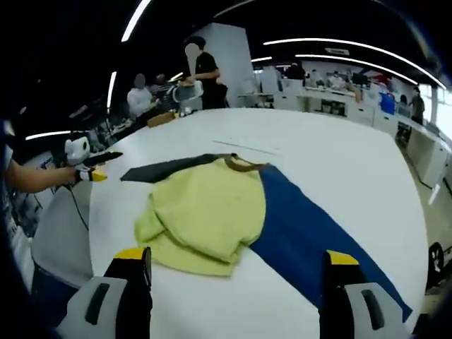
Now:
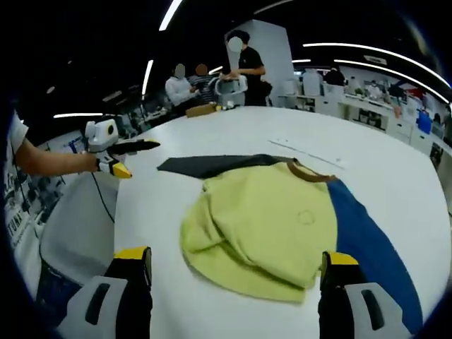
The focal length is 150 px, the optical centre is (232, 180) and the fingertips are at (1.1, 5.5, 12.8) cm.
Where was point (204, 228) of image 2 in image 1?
[151, 221]
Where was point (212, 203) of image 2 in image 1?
[155, 199]
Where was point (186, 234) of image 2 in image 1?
[140, 227]
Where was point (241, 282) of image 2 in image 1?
[178, 261]
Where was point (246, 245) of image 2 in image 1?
[181, 230]
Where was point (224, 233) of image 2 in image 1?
[164, 222]
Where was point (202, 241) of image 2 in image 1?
[150, 232]
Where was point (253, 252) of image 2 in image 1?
[187, 235]
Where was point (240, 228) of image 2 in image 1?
[176, 217]
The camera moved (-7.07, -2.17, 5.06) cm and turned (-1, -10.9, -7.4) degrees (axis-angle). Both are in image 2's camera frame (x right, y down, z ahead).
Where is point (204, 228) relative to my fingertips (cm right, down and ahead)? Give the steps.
Match in image 1: (151, 221)
Lens distortion: too large to triangulate
Depth: about 23.4 cm
Right of the camera: about -4.6 cm
Down from the camera: about 7.9 cm
Offset = (right, down, depth) - fingertips = (-4.6, 7.9, 23.4) - (1.1, 5.5, 12.8) = (-5.7, 2.4, 10.6) cm
Would closing now pinch that exact spot? no
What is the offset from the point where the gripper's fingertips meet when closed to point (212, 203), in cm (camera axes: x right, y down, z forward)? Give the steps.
Match in image 1: (155, 199)
Lens distortion: too large to triangulate
Depth: about 23.4 cm
Right of the camera = (x - centre x) * depth / focal length = (212 - 232) * 23.4 / 150 = -3.1 cm
Down from the camera = (y - centre y) * depth / focal length = (203 - 180) * 23.4 / 150 = 3.6 cm
Offset = (right, down, depth) - fingertips = (-3.1, 3.6, 23.4) - (1.1, 5.5, 12.8) = (-4.2, -1.9, 10.6) cm
Would closing now pinch that exact spot? no
